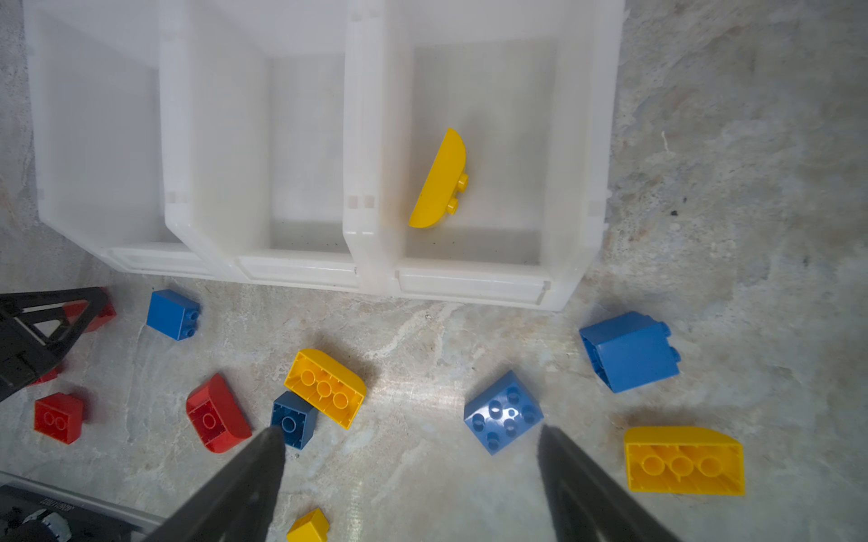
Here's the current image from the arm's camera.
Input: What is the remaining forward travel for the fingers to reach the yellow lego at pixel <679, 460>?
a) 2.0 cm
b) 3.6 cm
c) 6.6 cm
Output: c
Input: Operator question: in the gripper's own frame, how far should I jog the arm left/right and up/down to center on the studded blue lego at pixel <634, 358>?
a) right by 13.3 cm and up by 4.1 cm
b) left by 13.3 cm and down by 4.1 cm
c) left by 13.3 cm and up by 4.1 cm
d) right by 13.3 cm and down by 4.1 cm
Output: d
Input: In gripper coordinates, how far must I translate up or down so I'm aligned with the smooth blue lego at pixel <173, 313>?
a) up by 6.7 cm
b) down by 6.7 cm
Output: b
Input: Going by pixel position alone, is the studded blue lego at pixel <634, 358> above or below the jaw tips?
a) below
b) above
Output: b
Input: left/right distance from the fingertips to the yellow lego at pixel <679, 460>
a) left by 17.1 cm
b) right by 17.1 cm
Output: b
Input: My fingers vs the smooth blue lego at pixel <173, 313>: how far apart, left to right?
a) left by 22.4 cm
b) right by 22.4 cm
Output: a
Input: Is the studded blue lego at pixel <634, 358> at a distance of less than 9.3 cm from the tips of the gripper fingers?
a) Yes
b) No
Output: b
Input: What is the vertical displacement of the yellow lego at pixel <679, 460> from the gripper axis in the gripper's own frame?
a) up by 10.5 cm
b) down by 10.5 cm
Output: b
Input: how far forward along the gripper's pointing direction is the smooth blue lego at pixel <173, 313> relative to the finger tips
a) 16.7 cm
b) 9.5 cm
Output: a
